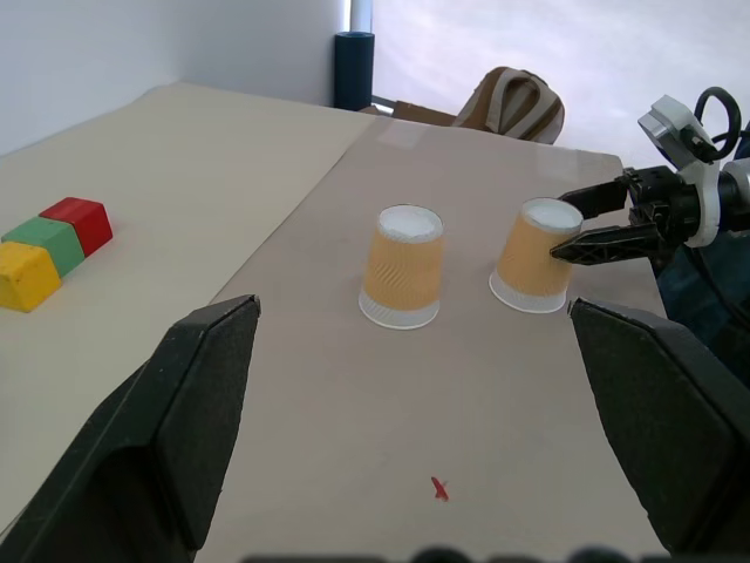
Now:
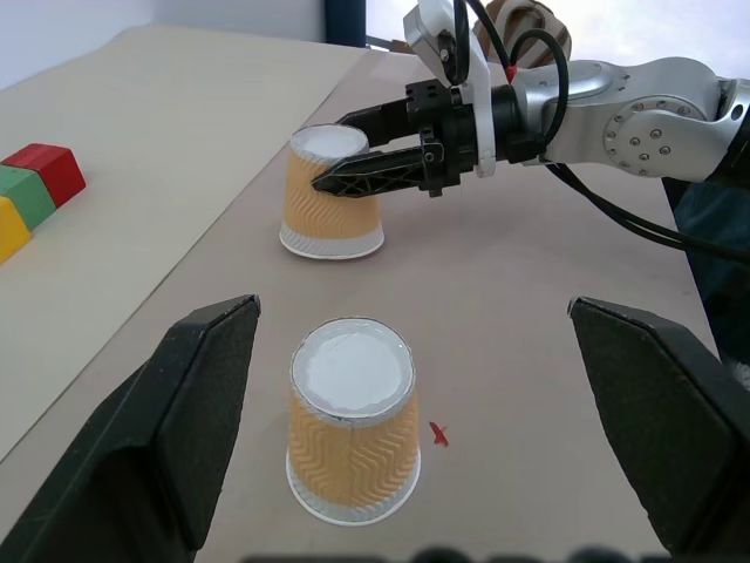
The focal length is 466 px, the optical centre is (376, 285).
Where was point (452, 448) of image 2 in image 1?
[451, 502]
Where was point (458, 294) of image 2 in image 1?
[459, 354]
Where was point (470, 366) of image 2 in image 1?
[469, 423]
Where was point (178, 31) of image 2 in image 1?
[201, 90]
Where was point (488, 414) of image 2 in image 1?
[485, 470]
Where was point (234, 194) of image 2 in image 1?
[251, 249]
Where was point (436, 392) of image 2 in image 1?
[437, 447]
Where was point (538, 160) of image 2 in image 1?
moved
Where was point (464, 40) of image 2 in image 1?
moved
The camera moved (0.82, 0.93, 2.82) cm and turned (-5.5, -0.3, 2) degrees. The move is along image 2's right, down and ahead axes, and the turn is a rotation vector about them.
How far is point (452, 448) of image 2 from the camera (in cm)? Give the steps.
Match in image 1: (451, 502)
Lens distortion: small
Without the rotation = (451, 502) rotated by (5.5, 0.3, -2) degrees = (457, 447)
Disparity in x = 457 - 452 = 5 px, too small to triangulate
Depth by eye ≈ 25.6 cm
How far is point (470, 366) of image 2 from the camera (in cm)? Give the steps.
Match in image 1: (469, 423)
Lens distortion: small
Without the rotation = (469, 423) rotated by (5.5, 0.3, -2) degrees = (473, 372)
Disparity in y = 372 - 366 = 6 px, too small to triangulate
Depth by eye ≈ 29.6 cm
